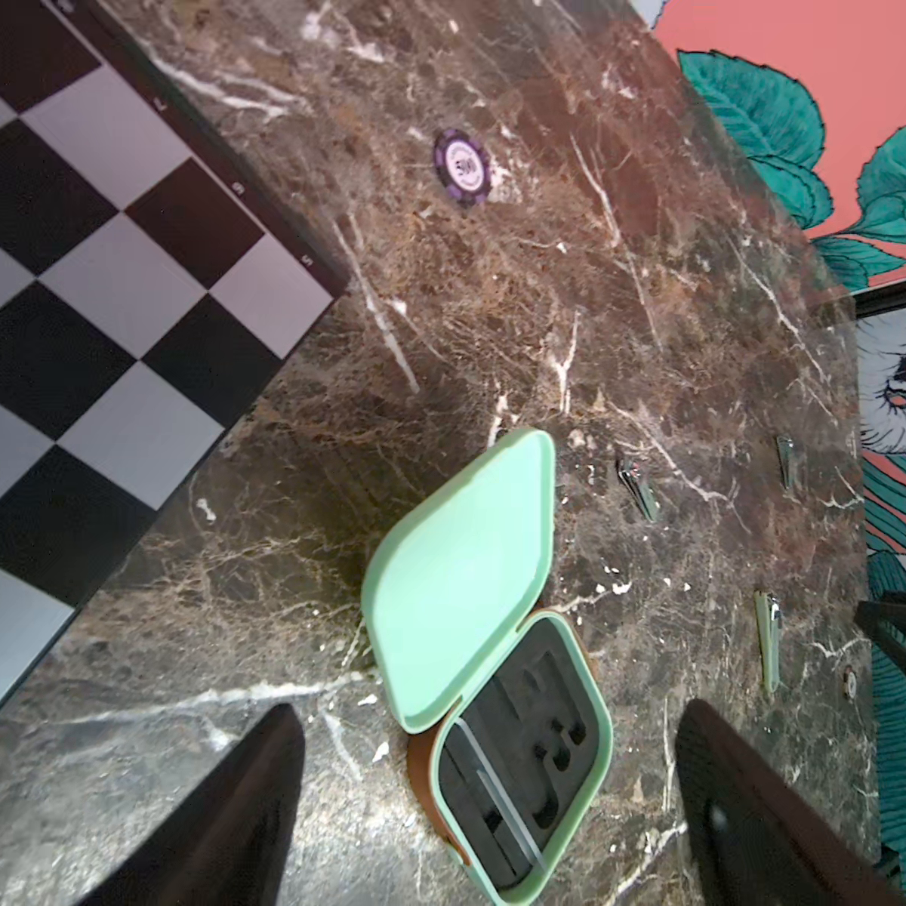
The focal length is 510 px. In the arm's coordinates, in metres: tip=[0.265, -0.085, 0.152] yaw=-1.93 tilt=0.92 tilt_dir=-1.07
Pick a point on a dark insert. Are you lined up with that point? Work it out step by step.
Dark insert: at (531, 712)
Where the gripper would land if it went straight down: (257, 630)
Offset right in the picture ~ 0.138 m
Offset up in the picture ~ -0.053 m
Picture right, in the arm's axes = (cos(yaw), sin(yaw)) = (cos(-1.93), sin(-1.93)) = (-0.352, -0.936)
Picture up, in the arm's axes = (-sin(yaw), cos(yaw)) = (0.936, -0.352)
Move = offset right * picture right + offset up * picture up = 0.138 * (-0.352, -0.936) + (-0.053) * (0.936, -0.352) = (-0.098, -0.111) m
Goal = tip + move = (0.265, -0.085) + (-0.098, -0.111) = (0.167, -0.196) m
Distance to move = sqrt((-0.098)**2 + (-0.111)**2) = 0.148 m
Lined up (within 0.02 m)? 0.148 >= 0.02, so no
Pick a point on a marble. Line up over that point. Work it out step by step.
Marble: at (622, 309)
Where the gripper would land if it went straight down: (257, 630)
Offset right in the picture ~ 0.247 m
Offset up in the picture ~ 0.190 m
Picture right, in the arm's axes = (cos(yaw), sin(yaw)) = (cos(-1.93), sin(-1.93)) = (-0.352, -0.936)
Picture up, in the arm's axes = (-sin(yaw), cos(yaw)) = (0.936, -0.352)
Move = offset right * picture right + offset up * picture up = 0.247 * (-0.352, -0.936) + 0.190 * (0.936, -0.352) = (0.091, -0.298) m
Goal = tip + move = (0.265, -0.085) + (0.091, -0.298) = (0.356, -0.383) m
Distance to move = sqrt(0.091**2 + (-0.298)**2) = 0.312 m
Lined up before moving (within 0.02 m)? 0.312 >= 0.02, so no
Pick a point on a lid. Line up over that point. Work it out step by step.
Lid: at (456, 577)
Where the gripper would land if it went straight down: (257, 630)
Offset right in the picture ~ 0.059 m
Offset up in the picture ~ 0.018 m
Picture right, in the arm's axes = (cos(yaw), sin(yaw)) = (cos(-1.93), sin(-1.93)) = (-0.352, -0.936)
Picture up, in the arm's axes = (-sin(yaw), cos(yaw)) = (0.936, -0.352)
Move = offset right * picture right + offset up * picture up = 0.059 * (-0.352, -0.936) + 0.018 * (0.936, -0.352) = (-0.004, -0.062) m
Goal = tip + move = (0.265, -0.085) + (-0.004, -0.062) = (0.261, -0.147) m
Distance to move = sqrt((-0.004)**2 + (-0.062)**2) = 0.062 m
Lined up before moving (within 0.02 m)? 0.062 >= 0.02, so no
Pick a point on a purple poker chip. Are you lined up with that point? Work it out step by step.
Purple poker chip: at (461, 161)
Where the gripper would land if it went straight down: (257, 630)
Offset right in the picture ~ 0.093 m
Offset up in the picture ~ 0.230 m
Picture right, in the arm's axes = (cos(yaw), sin(yaw)) = (cos(-1.93), sin(-1.93)) = (-0.352, -0.936)
Picture up, in the arm's axes = (-sin(yaw), cos(yaw)) = (0.936, -0.352)
Move = offset right * picture right + offset up * picture up = 0.093 * (-0.352, -0.936) + 0.230 * (0.936, -0.352) = (0.183, -0.168) m
Goal = tip + move = (0.265, -0.085) + (0.183, -0.168) = (0.448, -0.253) m
Distance to move = sqrt(0.183**2 + (-0.168)**2) = 0.248 m
Lined up (within 0.02 m)? 0.248 >= 0.02, so no
